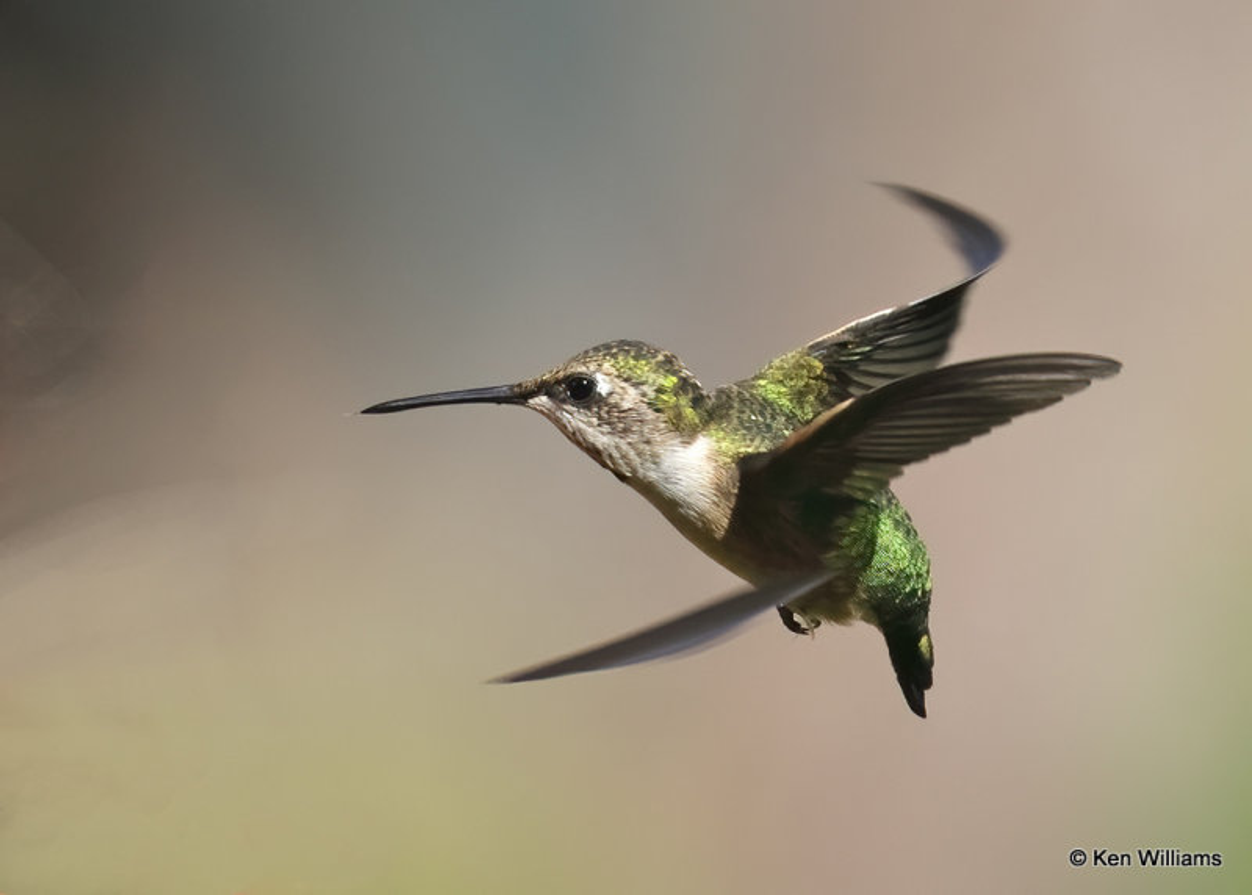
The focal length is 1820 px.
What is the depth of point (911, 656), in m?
0.218
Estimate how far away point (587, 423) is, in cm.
18.6
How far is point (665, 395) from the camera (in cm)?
19.0
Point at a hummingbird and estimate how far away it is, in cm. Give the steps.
Location: (794, 460)
Edges: (368, 410), (1119, 366)
Size in the image = sqrt((1119 - 368)^2 + (410 - 366)^2) = 752 px
Real size ≈ 7.9 cm
Depth = focal length * real size / size in the image = 1820 * 7.9 / 752 = 19.1 cm
